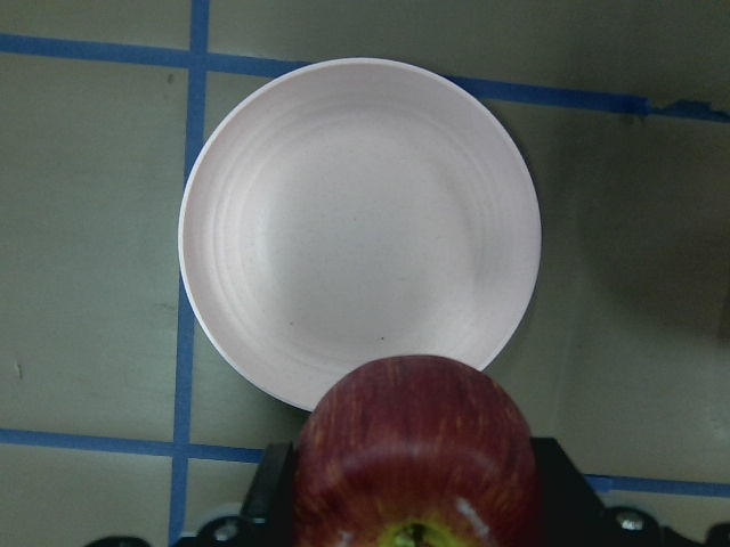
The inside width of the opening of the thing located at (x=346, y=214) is 19 cm.
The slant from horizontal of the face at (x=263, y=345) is 31 deg.
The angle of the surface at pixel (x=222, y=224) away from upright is 66 deg.
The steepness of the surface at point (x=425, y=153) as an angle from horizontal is 12 deg.
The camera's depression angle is 80 deg.
